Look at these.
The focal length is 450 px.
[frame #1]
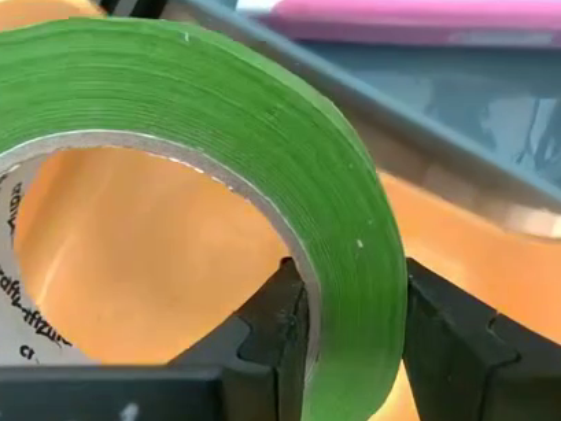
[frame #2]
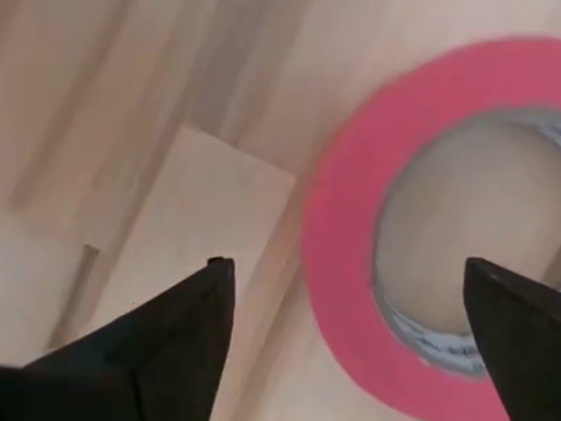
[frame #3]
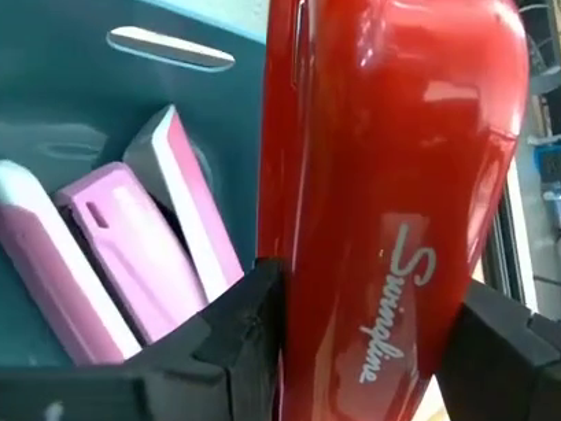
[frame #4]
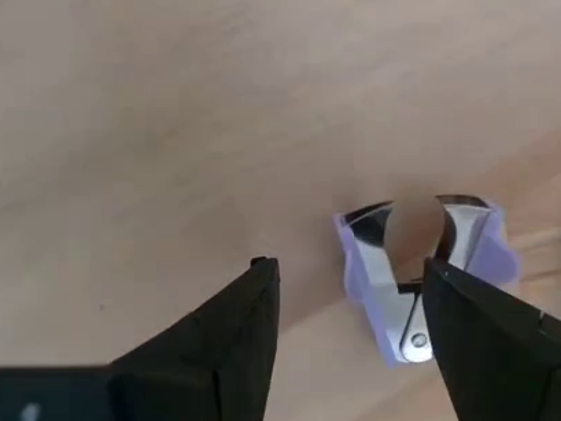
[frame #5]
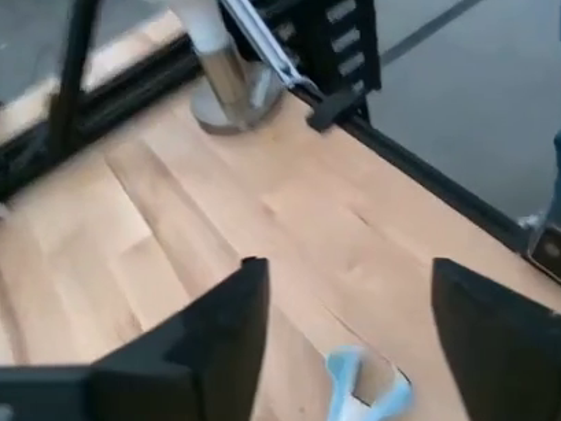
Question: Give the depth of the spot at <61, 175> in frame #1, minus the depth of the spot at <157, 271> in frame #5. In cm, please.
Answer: -20.6

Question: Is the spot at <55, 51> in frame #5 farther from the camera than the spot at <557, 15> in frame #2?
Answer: yep

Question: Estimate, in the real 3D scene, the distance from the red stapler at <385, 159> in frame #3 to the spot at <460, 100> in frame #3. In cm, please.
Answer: 1.2

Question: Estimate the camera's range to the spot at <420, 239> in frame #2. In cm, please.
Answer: 14.9

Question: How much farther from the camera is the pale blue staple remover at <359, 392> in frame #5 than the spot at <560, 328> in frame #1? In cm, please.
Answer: 14.7

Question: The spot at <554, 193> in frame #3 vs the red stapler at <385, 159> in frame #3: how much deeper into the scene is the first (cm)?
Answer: 376.7

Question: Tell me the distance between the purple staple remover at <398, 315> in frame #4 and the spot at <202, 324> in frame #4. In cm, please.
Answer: 7.3

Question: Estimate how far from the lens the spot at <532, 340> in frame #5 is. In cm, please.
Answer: 6.2

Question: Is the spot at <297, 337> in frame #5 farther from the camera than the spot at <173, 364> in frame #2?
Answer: yep

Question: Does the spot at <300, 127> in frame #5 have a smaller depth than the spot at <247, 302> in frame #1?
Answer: nope

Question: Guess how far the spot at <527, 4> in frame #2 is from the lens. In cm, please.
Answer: 13.4

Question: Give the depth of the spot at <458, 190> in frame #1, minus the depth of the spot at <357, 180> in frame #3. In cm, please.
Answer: 11.4

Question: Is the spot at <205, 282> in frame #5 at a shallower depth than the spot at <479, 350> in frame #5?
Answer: nope

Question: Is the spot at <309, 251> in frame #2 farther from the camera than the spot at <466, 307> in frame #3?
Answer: yep

